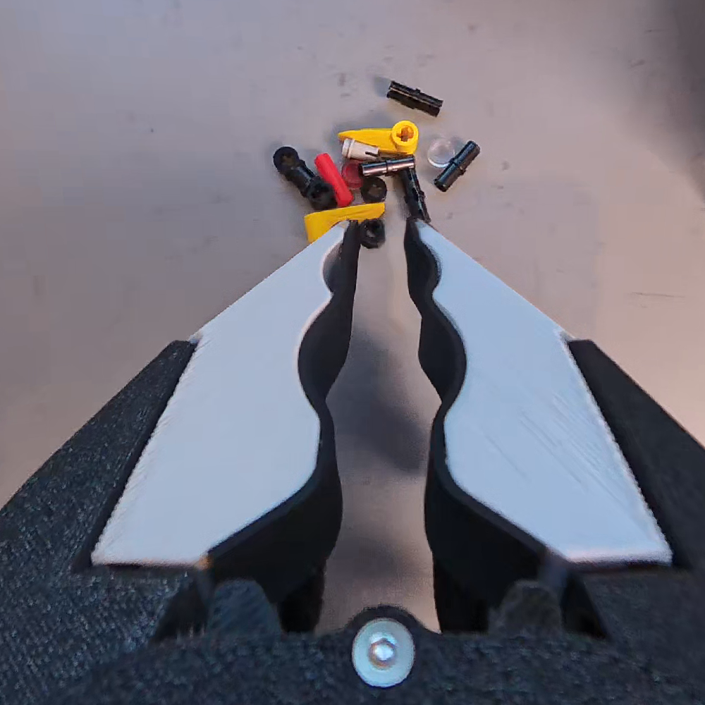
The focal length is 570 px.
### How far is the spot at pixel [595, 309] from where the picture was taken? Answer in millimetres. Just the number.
153

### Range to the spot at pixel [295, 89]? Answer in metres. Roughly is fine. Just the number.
0.16

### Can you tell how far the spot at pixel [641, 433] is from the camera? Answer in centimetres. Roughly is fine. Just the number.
8

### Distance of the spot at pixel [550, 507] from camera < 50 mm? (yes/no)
no

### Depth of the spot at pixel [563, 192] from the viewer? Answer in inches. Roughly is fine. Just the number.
6

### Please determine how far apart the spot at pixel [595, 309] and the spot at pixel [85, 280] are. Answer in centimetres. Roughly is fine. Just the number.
14

